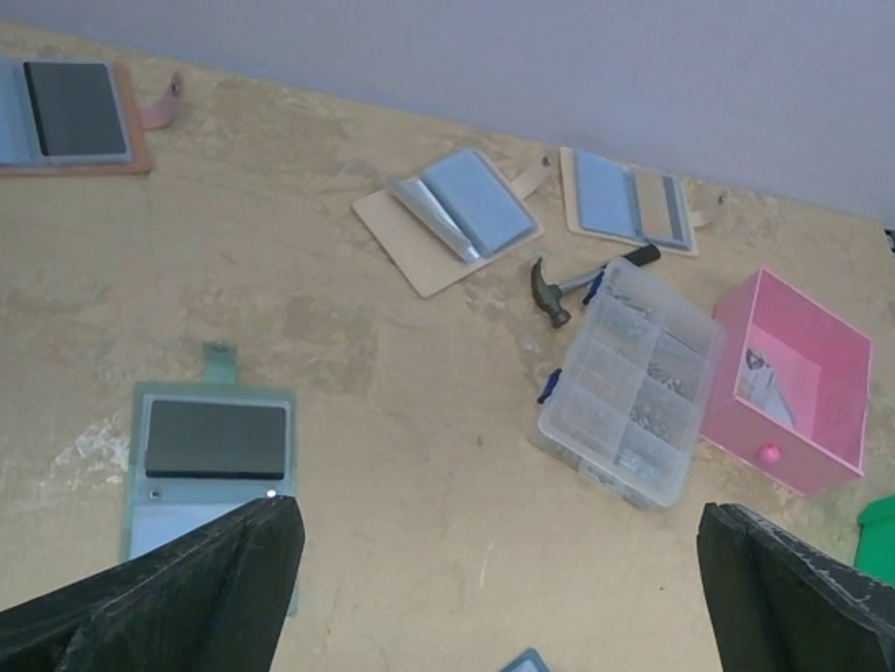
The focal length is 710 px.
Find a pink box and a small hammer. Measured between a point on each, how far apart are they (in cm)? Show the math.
Pink box: pixel (817, 351), depth ≈ 75.9 cm
Small hammer: pixel (546, 290), depth ≈ 65.3 cm
Gap across the image ≈ 29.7 cm
Depth gap = 75.9 - 65.3 = 10.6 cm
Straight-line distance = √(gap across the image² + depth gap²) = √(29.7² + 10.6²) = 31.5 cm
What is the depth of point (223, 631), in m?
0.110
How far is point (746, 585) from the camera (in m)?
0.116
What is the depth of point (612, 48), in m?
0.645
